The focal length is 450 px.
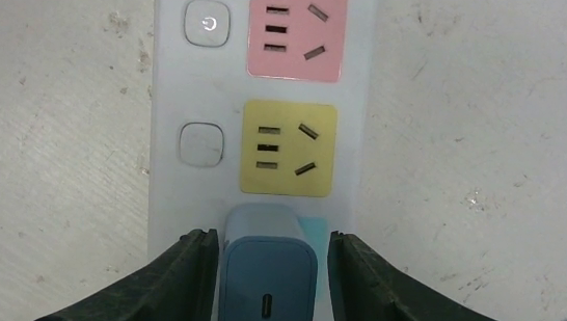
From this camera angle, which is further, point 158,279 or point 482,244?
point 482,244

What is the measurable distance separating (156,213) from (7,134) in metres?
0.074

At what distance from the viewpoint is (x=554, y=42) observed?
20.3cm

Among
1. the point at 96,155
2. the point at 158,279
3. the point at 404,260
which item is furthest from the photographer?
the point at 404,260

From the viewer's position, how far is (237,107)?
16.2cm

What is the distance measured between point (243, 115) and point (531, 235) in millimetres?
152

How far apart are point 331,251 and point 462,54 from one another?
0.116 m

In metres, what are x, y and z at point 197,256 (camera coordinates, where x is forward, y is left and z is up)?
(0.119, 0.023, -0.026)

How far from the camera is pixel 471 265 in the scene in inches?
8.37

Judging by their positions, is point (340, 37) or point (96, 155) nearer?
point (340, 37)

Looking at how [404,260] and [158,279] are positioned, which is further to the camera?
[404,260]

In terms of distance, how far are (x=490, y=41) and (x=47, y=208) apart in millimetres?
205

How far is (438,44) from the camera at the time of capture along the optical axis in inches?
7.79

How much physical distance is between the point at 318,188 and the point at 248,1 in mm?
70

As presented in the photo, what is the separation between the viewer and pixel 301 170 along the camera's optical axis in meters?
0.166

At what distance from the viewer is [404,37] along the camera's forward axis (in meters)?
0.196

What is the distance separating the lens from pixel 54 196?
0.617ft

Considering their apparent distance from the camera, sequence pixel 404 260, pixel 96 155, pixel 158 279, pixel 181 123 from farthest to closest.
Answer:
1. pixel 404 260
2. pixel 96 155
3. pixel 181 123
4. pixel 158 279

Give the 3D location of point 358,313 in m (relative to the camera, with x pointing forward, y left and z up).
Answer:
(0.094, -0.016, -0.032)

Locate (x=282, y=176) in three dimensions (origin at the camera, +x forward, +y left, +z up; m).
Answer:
(0.166, 0.000, -0.006)

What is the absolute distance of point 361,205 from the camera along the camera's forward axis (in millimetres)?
203

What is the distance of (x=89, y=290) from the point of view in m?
0.193

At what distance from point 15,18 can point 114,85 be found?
0.045m
